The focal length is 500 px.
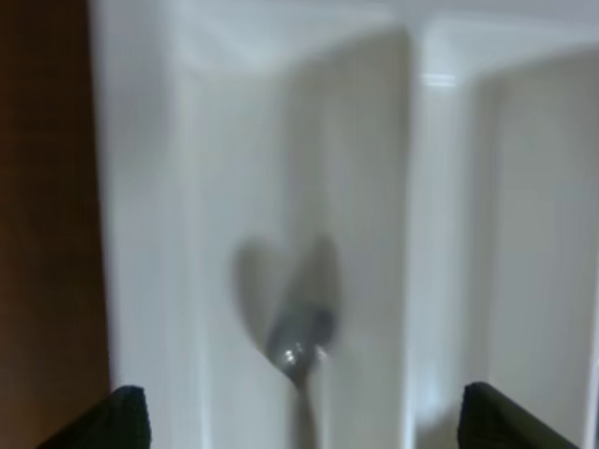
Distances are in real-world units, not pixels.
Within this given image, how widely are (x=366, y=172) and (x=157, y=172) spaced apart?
2.72 inches

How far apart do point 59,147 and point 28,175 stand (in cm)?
1.4

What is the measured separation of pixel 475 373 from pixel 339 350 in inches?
3.09

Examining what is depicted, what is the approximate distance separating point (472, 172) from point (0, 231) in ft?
0.60

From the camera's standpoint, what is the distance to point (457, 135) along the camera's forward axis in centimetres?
21.1

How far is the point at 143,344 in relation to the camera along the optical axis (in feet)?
0.48

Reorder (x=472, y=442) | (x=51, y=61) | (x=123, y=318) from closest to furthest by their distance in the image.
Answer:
(x=472, y=442)
(x=123, y=318)
(x=51, y=61)

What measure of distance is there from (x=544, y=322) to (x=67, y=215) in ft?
0.62

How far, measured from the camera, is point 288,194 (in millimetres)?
199

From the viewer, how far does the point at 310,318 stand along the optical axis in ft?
0.66

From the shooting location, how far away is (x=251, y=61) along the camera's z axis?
0.18 m

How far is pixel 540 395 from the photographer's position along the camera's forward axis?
20.5cm

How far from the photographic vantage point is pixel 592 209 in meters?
0.18

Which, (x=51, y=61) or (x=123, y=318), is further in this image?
(x=51, y=61)

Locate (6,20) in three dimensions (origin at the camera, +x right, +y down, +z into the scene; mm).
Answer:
(-97, -68, 168)

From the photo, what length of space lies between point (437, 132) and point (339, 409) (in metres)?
0.12

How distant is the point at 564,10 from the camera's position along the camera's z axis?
17.0 centimetres

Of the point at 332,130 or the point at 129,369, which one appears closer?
the point at 129,369

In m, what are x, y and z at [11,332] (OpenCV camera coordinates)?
(-0.102, 0.038, 0.178)

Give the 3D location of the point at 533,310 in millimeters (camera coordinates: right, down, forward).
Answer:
(97, 36, 205)

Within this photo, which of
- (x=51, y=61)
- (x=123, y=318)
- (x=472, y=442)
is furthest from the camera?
(x=51, y=61)

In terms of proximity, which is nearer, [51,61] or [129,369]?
[129,369]

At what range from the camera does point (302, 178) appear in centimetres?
19.9
